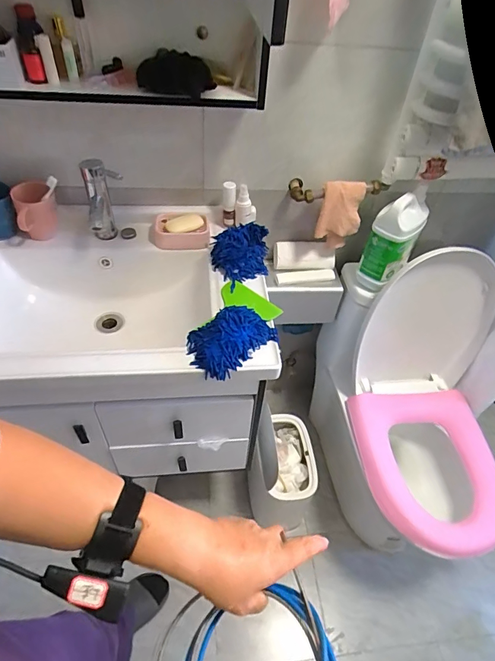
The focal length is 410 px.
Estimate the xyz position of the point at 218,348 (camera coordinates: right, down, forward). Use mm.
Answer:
(-50, 31, 704)

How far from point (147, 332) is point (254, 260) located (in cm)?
37.5

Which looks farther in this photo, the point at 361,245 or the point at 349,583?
the point at 349,583

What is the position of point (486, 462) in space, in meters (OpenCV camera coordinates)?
(0.605, 0.333, 1.039)

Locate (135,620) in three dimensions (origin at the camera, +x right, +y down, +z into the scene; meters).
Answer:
(-0.289, 0.749, 1.062)

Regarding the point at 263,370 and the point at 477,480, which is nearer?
the point at 263,370

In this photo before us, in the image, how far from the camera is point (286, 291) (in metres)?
1.060

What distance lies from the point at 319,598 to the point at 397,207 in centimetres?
108.1

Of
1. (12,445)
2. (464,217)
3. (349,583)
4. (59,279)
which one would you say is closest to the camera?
(12,445)

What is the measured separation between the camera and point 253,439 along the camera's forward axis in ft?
3.262

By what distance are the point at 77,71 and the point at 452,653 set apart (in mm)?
1631

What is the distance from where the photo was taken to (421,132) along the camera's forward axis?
811mm

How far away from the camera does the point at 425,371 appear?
3.915 feet

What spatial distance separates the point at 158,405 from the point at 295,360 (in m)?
0.711

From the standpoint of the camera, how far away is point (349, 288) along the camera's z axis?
1102mm

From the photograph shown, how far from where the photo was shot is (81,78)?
76.6 centimetres

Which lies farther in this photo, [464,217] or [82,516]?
[464,217]

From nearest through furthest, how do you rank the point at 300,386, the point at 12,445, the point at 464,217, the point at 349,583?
the point at 12,445 < the point at 464,217 < the point at 349,583 < the point at 300,386

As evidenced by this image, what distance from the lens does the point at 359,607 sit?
1155 mm

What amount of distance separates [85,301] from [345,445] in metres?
0.946

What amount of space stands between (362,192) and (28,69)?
74.8 cm

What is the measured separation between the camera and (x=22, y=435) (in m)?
0.338

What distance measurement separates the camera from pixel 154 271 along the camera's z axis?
1005 millimetres
